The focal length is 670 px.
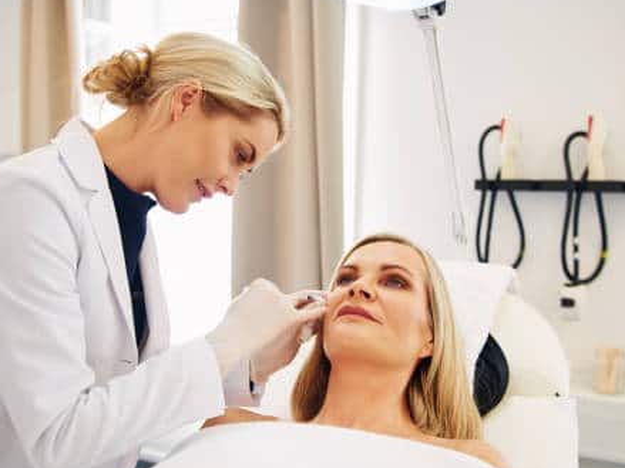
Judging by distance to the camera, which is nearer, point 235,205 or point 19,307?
point 19,307

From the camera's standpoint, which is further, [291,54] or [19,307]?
[291,54]

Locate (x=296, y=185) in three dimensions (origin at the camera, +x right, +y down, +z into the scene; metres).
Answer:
(-0.05, -0.16, 2.24)

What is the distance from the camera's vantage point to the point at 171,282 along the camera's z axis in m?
2.93

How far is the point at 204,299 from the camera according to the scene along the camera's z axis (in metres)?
2.86

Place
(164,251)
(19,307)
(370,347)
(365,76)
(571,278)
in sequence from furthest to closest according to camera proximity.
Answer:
1. (164,251)
2. (365,76)
3. (571,278)
4. (370,347)
5. (19,307)

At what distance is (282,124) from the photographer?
1113 mm

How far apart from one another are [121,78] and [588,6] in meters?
1.58

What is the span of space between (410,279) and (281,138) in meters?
0.43

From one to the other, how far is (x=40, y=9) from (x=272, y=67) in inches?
42.1

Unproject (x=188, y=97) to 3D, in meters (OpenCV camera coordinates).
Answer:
(-0.18, -0.20, 0.99)

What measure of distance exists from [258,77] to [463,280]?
817 millimetres

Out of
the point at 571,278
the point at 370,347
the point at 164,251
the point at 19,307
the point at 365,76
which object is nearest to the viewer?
the point at 19,307

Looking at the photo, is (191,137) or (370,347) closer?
(191,137)

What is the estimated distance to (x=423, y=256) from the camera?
4.63ft

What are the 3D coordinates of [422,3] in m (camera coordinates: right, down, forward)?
(0.20, -0.43, 1.25)

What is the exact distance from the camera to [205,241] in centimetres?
286

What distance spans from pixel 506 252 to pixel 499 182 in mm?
239

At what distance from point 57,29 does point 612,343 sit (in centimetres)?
243

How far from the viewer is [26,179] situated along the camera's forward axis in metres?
0.87

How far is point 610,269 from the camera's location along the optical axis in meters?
2.02

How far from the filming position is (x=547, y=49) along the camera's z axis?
208cm

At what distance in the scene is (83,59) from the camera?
2736mm
